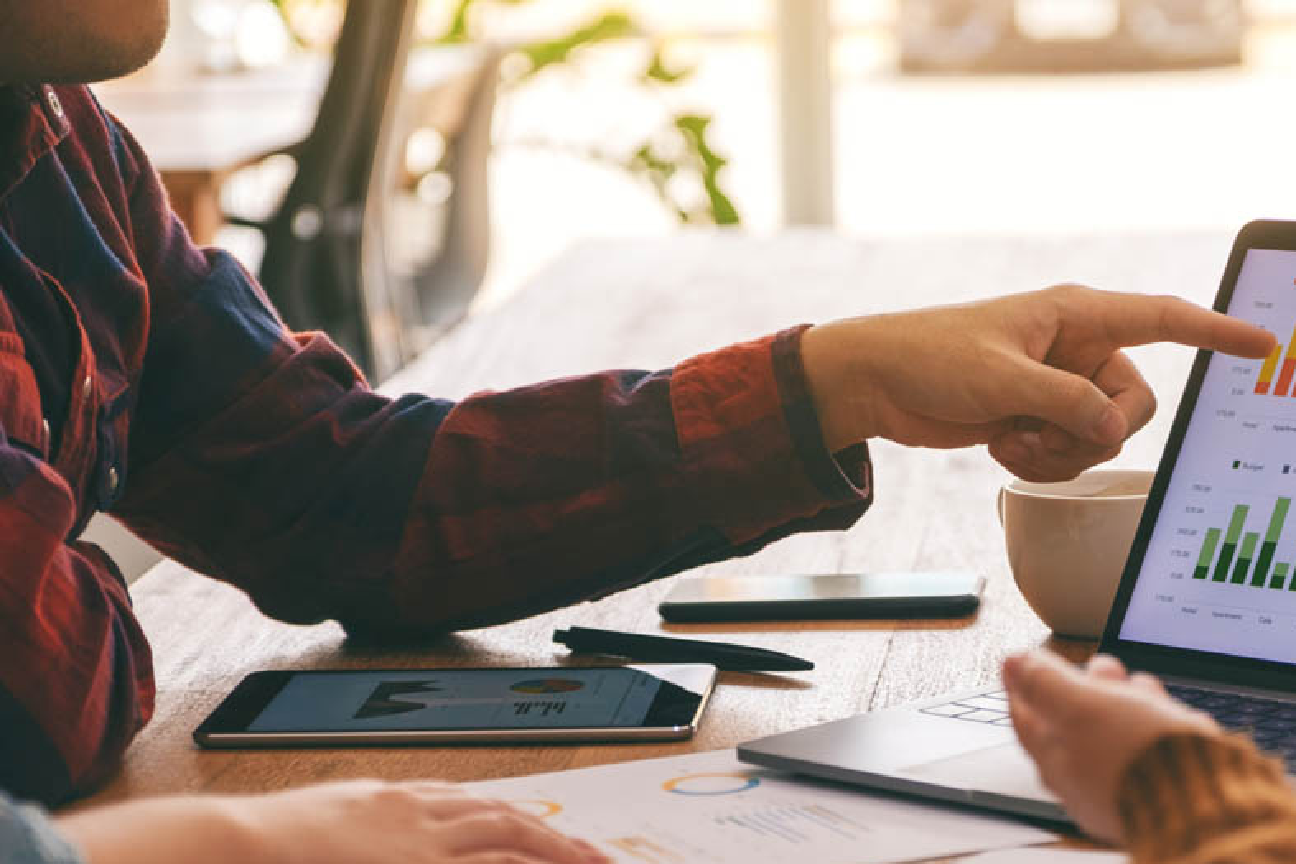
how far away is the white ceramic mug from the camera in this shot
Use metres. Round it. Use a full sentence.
The camera sees the white ceramic mug at a depth of 1.3 meters.

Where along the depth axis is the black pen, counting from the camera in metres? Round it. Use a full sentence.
The picture puts the black pen at a depth of 1.3 meters.

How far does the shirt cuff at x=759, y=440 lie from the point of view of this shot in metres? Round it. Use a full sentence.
The shirt cuff at x=759, y=440 sits 1.3 meters from the camera.

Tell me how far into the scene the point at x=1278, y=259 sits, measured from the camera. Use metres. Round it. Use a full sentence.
From where the picture was taken, the point at x=1278, y=259 is about 1.2 meters away.

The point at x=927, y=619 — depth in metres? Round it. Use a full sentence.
The point at x=927, y=619 has a depth from the camera of 1.3 meters.

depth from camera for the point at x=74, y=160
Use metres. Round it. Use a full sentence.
Measured from the camera, the point at x=74, y=160 is 1.3 meters away.

